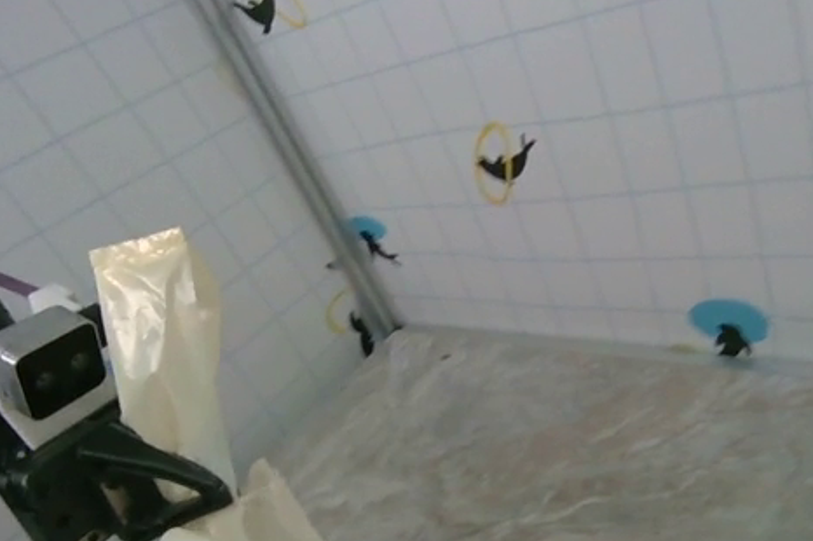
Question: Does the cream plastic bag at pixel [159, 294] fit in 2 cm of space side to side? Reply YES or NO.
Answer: NO.

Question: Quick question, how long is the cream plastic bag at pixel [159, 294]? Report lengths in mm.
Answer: About 106 mm.

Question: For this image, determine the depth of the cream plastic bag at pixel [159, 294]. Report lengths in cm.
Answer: About 29.6 cm.

